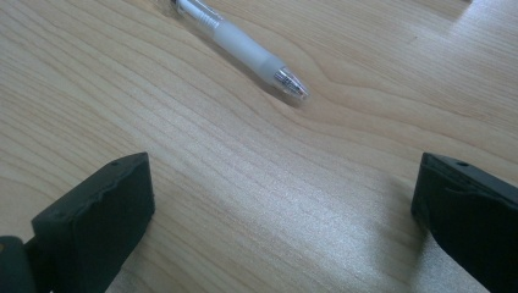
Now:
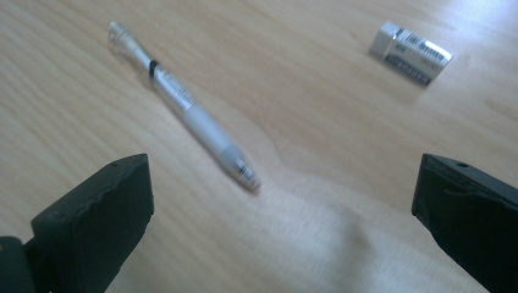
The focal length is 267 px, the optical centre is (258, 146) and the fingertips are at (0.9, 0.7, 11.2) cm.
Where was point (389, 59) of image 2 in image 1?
out of view
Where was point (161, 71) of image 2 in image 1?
out of view
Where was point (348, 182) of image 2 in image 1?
[401, 92]
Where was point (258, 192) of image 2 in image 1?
[305, 105]
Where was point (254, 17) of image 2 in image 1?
out of view
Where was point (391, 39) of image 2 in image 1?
out of view
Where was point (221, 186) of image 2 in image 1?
[263, 102]
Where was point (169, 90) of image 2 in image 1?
[194, 11]
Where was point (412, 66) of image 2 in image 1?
out of view
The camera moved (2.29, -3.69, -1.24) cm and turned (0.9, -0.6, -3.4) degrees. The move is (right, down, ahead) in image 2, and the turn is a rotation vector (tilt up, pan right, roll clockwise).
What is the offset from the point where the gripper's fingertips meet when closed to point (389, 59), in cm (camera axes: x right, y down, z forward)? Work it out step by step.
Same point in image 1: out of view, so can't triangulate
Depth: about 16.9 cm
Right of the camera = (x - centre x) * depth / focal length = (389 - 258) * 16.9 / 267 = 8.3 cm
Down from the camera = (y - centre y) * depth / focal length = (59 - 146) * 16.9 / 267 = -5.5 cm
From the fingertips = (right, down, depth) - fingertips = (8.3, -5.5, 16.9) - (0.9, 0.7, 11.2) = (7.4, -6.2, 5.7) cm
If I closed now, would that point be between the fingertips? no
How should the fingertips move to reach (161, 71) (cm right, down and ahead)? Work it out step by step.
Same point in image 1: out of view, so can't triangulate
Depth: about 15.3 cm
Right of the camera = (x - centre x) * depth / focal length = (161 - 258) * 15.3 / 267 = -5.6 cm
Down from the camera = (y - centre y) * depth / focal length = (71 - 146) * 15.3 / 267 = -4.3 cm
From the fingertips = (right, down, depth) - fingertips = (-5.6, -4.3, 15.3) - (0.9, 0.7, 11.2) = (-6.5, -5.0, 4.1) cm
If I closed now, would that point be between the fingertips? no
